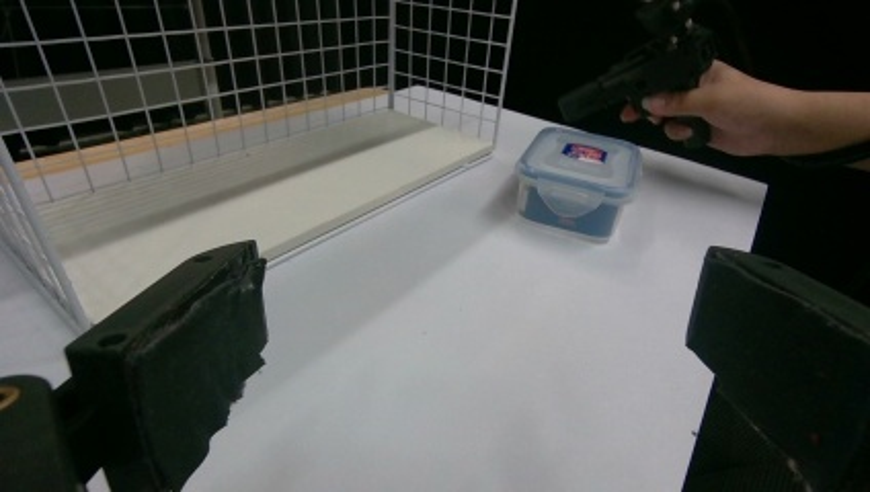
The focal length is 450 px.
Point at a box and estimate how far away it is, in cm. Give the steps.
Pixel: (575, 183)
Edges: (519, 161), (630, 198)
Size in pixels = √((630 - 519)² + (198 - 161)²) = 117 px
Physical size ≈ 8.9 cm
Distance from the camera = focal length × physical size / size in pixels = 450 × 8.9 / 117 = 34.2 cm
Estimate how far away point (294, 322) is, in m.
0.259
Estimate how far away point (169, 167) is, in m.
0.386
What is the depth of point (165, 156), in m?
0.401
